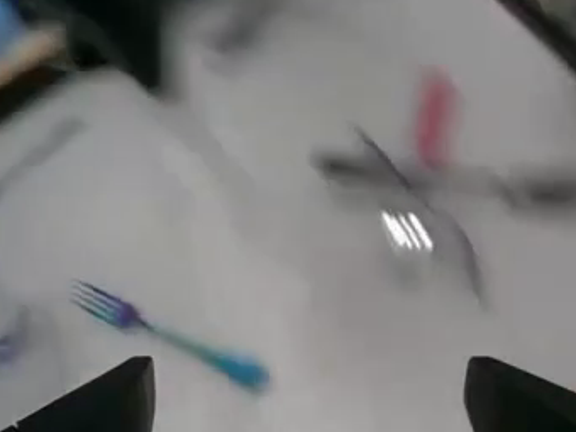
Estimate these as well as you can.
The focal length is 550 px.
To reach the teal fork, the hand has to go left.
The forward offset of the teal fork from the gripper's fingertips along the gripper's axis is 33.0 cm.
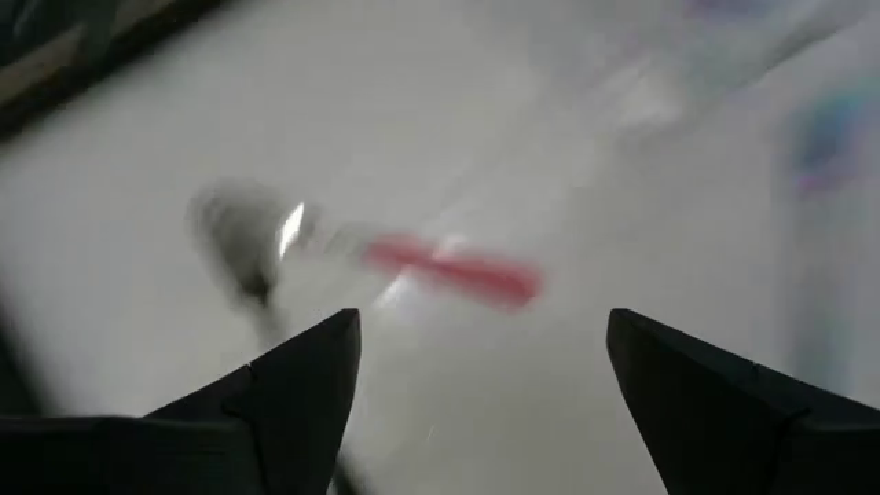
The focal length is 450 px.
To reach the red-handled fork at (398, 261), the hand has to go left.
The forward offset of the red-handled fork at (398, 261) from the gripper's fingertips along the gripper's axis is 15.9 cm.
